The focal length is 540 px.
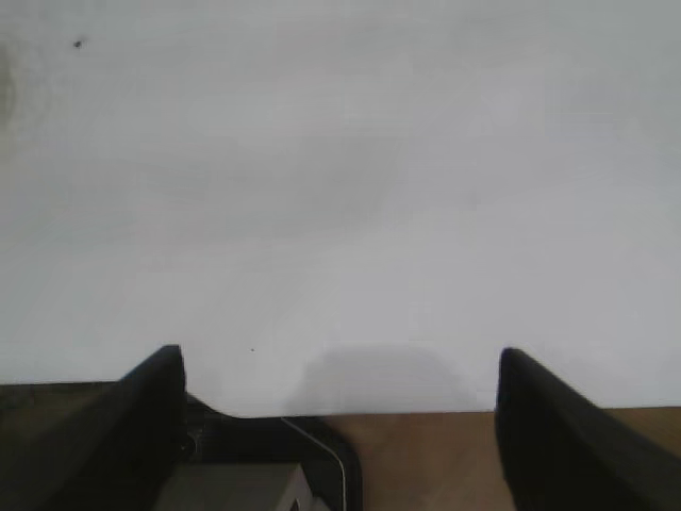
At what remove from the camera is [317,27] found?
0.329 metres

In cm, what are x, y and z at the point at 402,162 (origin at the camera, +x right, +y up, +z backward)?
(3.3, 4.6, -30.7)

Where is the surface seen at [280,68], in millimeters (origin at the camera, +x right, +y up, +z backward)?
(-38, 104, -324)

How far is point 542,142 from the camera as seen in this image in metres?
0.305

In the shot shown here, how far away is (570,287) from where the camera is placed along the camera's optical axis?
286mm

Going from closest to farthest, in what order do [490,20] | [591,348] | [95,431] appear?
[95,431], [591,348], [490,20]

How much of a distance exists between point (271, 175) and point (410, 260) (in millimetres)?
92

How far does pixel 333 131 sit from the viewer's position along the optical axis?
0.314m

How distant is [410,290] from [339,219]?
0.179 ft

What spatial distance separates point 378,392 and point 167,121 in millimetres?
195

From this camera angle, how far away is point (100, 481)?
8.2 centimetres

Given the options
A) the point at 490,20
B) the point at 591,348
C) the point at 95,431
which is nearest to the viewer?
the point at 95,431

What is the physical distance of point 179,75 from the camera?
32.7 centimetres

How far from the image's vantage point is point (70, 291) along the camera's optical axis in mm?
300

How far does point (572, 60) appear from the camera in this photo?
315mm

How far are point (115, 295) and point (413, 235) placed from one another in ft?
0.541

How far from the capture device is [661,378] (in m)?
0.272

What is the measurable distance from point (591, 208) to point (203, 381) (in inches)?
8.84

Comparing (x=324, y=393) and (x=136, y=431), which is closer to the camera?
(x=136, y=431)

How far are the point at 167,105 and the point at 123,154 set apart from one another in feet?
0.125

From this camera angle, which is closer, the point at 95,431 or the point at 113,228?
the point at 95,431

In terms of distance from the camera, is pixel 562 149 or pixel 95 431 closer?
pixel 95 431

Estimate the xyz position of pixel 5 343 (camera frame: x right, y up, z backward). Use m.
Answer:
(-0.181, -0.053, -0.295)
